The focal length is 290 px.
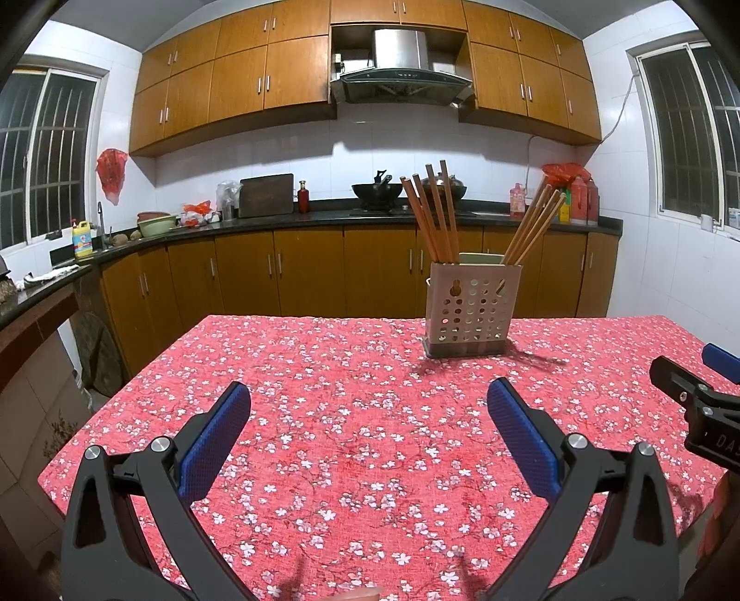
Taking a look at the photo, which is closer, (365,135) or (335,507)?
(335,507)

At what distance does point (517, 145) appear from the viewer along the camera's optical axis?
1778 mm

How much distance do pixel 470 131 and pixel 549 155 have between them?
2.425ft

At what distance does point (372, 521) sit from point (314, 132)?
7.059 ft

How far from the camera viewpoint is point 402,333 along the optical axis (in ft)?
1.60

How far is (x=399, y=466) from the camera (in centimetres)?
23.0

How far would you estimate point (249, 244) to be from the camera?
146.3cm

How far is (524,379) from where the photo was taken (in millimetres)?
344

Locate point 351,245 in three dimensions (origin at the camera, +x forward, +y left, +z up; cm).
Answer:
(147.4, 9.1, 28.7)

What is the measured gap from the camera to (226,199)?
180.8cm

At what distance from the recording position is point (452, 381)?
0.35m

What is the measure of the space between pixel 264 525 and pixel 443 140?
2.20 m

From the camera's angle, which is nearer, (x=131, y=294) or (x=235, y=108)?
(x=131, y=294)

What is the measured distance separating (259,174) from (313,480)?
2.12 meters

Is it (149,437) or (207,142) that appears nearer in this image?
(149,437)

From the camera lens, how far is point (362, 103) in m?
1.70

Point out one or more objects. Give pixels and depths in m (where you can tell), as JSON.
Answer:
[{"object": "dark kitchen counter", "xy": [323, 214]}, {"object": "wok", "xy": [377, 192], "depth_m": 1.545}, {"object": "beige perforated utensil holder", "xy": [471, 307], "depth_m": 0.383}, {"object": "red floral tablecloth", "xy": [351, 416], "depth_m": 0.297}]

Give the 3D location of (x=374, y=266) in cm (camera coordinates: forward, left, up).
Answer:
(151.3, -3.0, 18.2)
